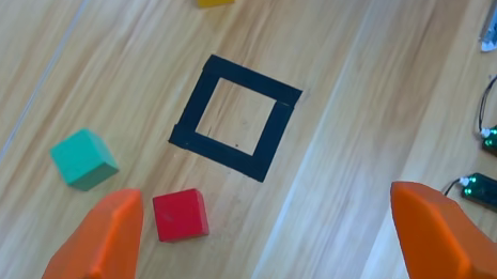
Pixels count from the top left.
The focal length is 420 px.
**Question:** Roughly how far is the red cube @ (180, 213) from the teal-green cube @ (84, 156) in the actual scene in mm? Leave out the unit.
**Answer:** 103

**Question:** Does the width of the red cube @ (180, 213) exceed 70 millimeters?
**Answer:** No

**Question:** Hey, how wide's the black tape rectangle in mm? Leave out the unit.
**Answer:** 101

